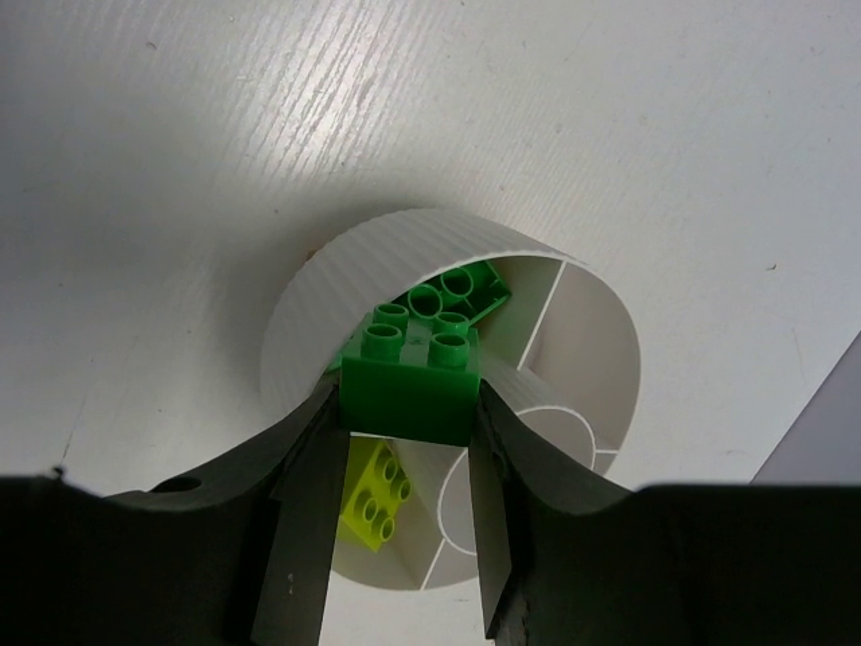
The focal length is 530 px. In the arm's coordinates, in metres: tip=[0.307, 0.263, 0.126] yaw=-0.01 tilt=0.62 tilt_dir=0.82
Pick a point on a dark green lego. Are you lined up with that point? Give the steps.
Dark green lego: pixel (410, 376)
Spot straight below the gripper: (408, 389)
Gap right in the image ≈ -0.009 m
Gap up in the image ≈ 0.018 m
Image right, in the arm's axes = (cos(yaw), sin(yaw)) = (cos(-0.01), sin(-0.01)) = (1.000, -0.010)
Image up, in the arm's axes = (-sin(yaw), cos(yaw)) = (0.010, 1.000)
Move = gap right × image right + gap up × image up = -0.009 × (1.000, -0.010) + 0.018 × (0.010, 1.000) = (-0.009, 0.018) m
New position = tip + move = (0.307, 0.263) + (-0.009, 0.018) = (0.298, 0.281) m
Length of the move = √((-0.009)² + 0.018²) = 0.02012 m
Lined up (within 0.02 m)? 0.02012 ≥ 0.02, so no
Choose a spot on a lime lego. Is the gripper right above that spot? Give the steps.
Lime lego: pixel (373, 494)
Spot straight below the gripper: (408, 389)
Gap right in the image ≈ -0.005 m
Gap up in the image ≈ -0.055 m
Image right, in the arm's axes = (cos(yaw), sin(yaw)) = (cos(-0.01), sin(-0.01)) = (1.000, -0.010)
Image up, in the arm's axes = (-sin(yaw), cos(yaw)) = (0.010, 1.000)
Move = gap right × image right + gap up × image up = -0.005 × (1.000, -0.010) + (-0.055) × (0.010, 1.000) = (-0.006, -0.055) m
New position = tip + move = (0.307, 0.263) + (-0.006, -0.055) = (0.301, 0.208) m
Length of the move = √((-0.006)² + (-0.055)²) = 0.055 m
Lined up (within 0.02 m)? 0.055 ≥ 0.02, so no
